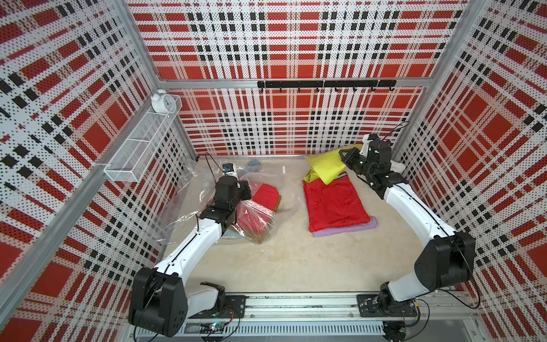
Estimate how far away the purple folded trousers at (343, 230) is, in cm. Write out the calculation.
Actual size ≈ 28.1 cm
Edges: (312, 234), (374, 225)
Size in the image = √((374 − 312)² + (234 − 225)²) = 63 px
Focal length ≈ 210 px
Depth = focal length × actual size / size in the image = 210 × 28.1 / 63 = 93.7 cm
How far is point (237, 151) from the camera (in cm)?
127.3
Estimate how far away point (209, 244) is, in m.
0.542
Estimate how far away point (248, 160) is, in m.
1.228
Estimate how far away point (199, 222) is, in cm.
56.5
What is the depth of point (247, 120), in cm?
110.0
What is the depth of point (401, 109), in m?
1.052
